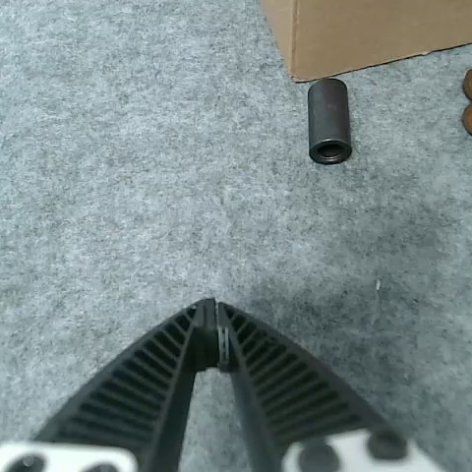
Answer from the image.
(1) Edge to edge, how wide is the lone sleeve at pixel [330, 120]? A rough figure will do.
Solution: 2 cm
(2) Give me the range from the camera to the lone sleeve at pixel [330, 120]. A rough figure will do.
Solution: 19 cm
